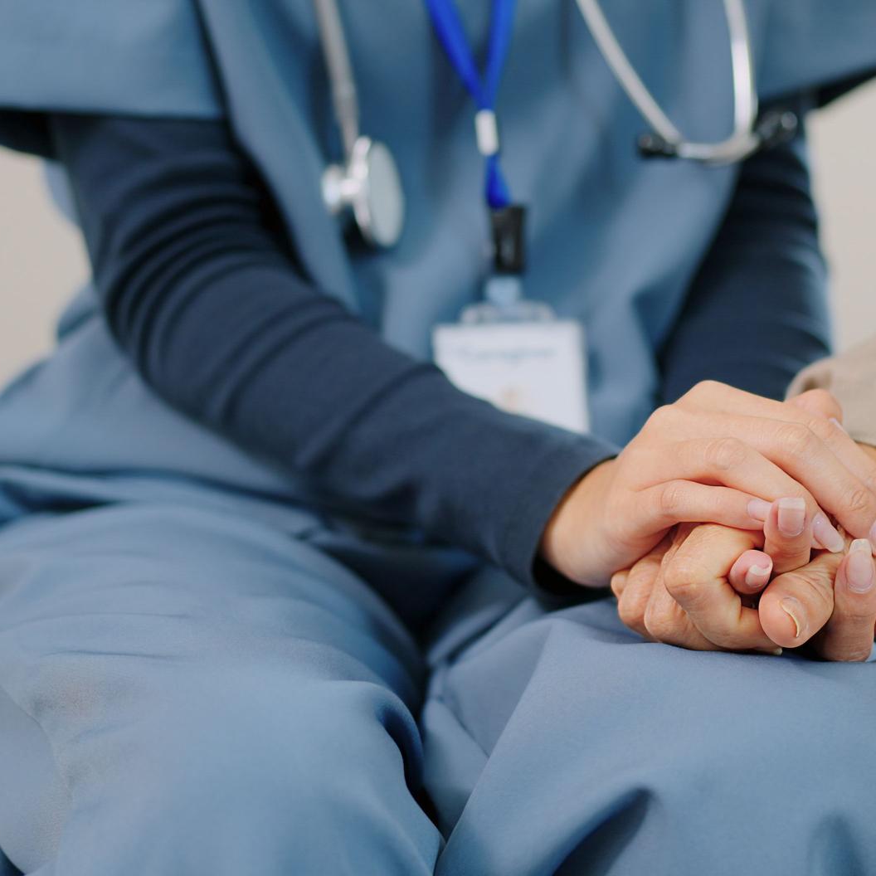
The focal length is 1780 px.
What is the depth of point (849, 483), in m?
0.649
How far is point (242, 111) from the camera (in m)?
0.823
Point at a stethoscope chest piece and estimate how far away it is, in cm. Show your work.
Location: (367, 192)
Edges: (350, 147), (386, 247)
Apparent span = sqrt((386 - 350)^2 + (247 - 147)^2) = 106 px
Real span: about 5.1 cm
Distance = focal length * real span / apparent span = 1780 * 5.1 / 106 = 85.6 cm
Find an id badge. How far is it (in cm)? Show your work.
Location: (519, 365)
Edges: (433, 335), (586, 389)
Apparent span = sqrt((586 - 433)^2 + (389 - 335)^2) = 162 px
Real span: about 7.9 cm
Distance = focal length * real span / apparent span = 1780 * 7.9 / 162 = 86.8 cm
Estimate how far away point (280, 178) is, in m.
0.828
